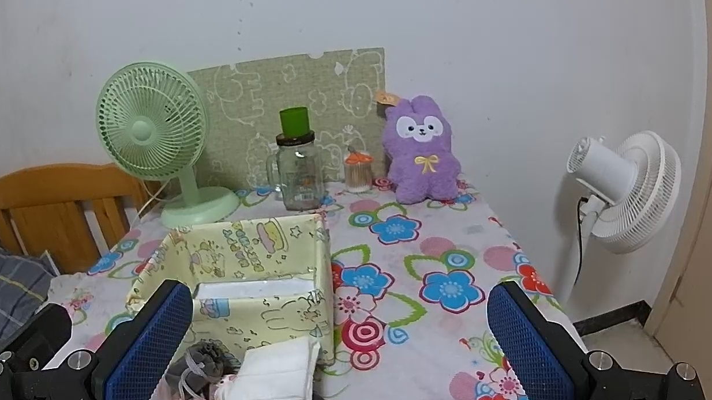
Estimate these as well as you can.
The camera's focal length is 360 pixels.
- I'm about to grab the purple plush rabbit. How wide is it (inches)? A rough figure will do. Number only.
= 5
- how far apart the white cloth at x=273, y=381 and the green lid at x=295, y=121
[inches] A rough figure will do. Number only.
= 18
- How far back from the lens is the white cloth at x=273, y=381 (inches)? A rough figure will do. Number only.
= 9
